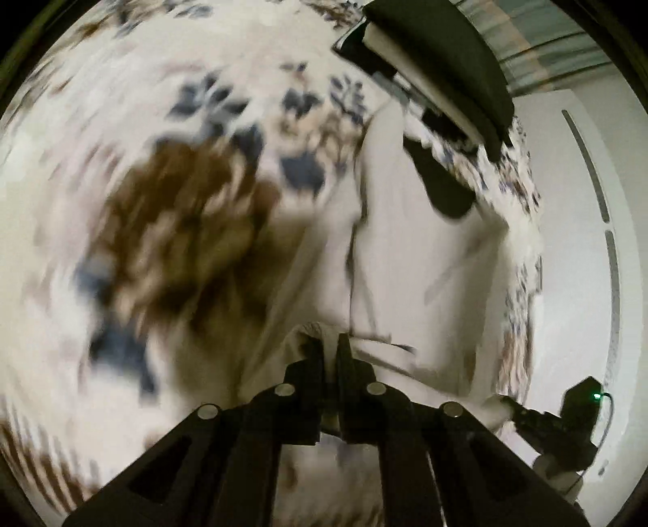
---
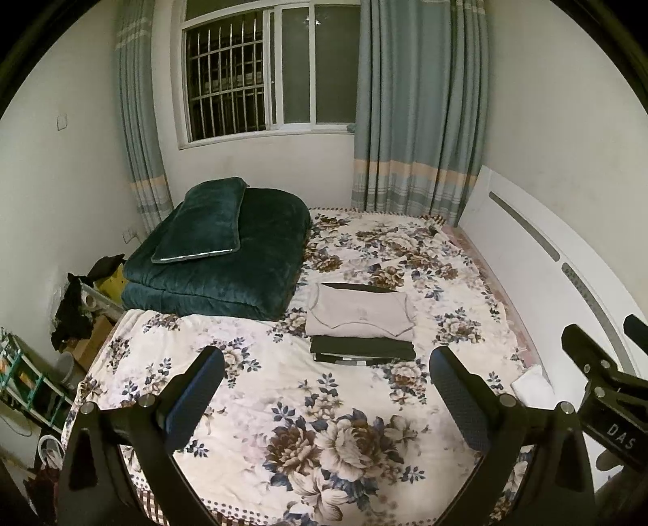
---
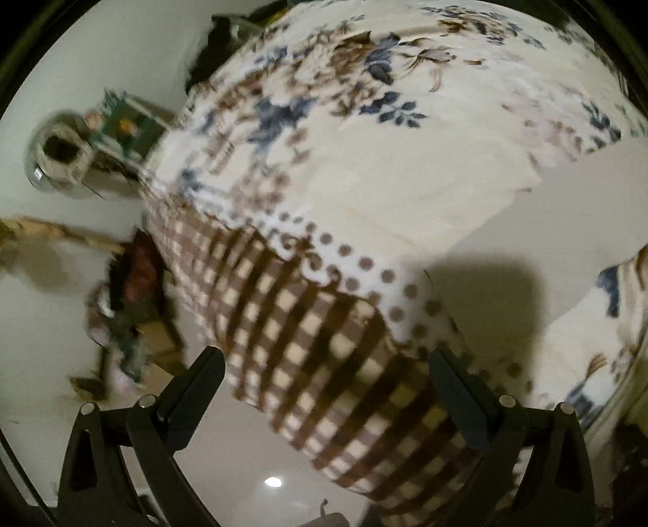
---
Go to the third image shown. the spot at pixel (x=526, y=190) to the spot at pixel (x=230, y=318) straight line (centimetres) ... 26.3
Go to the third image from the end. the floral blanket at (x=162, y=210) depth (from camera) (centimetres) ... 13.6
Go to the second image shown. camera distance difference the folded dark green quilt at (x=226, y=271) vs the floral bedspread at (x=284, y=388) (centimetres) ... 18.2
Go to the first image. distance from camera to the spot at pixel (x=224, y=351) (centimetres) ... 15.5
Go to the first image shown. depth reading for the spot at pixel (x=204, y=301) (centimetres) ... 15.1
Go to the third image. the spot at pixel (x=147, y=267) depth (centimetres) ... 97.6
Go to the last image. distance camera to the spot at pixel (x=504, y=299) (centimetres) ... 12.7
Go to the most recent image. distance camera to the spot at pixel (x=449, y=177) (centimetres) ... 15.7
